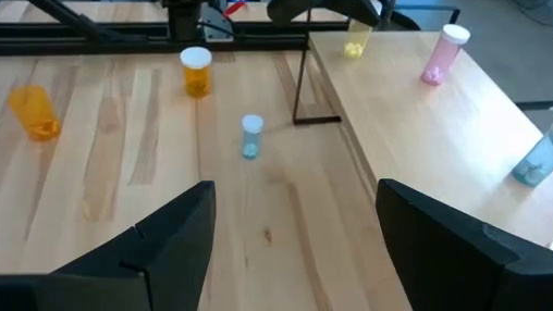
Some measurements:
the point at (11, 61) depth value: 558 millimeters.
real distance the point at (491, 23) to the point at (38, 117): 3224 millimeters.
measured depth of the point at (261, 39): 646 millimeters.
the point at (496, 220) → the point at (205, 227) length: 270 millimeters.
